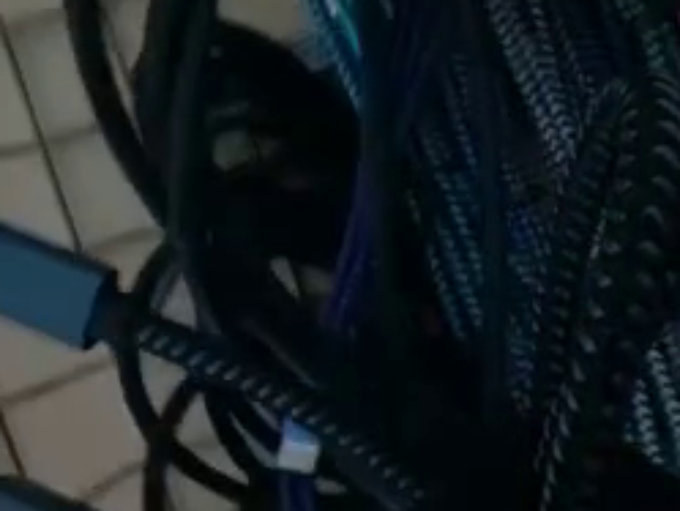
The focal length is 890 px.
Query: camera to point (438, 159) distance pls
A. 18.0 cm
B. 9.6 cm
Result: A.
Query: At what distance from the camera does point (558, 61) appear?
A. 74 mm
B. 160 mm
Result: B.
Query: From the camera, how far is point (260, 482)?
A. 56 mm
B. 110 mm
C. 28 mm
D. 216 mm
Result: D.
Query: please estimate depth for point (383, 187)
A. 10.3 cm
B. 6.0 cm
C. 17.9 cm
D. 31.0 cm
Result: C.
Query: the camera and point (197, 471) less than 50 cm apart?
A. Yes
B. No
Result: A.
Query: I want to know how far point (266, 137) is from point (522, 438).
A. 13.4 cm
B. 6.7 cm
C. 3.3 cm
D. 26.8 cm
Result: A.
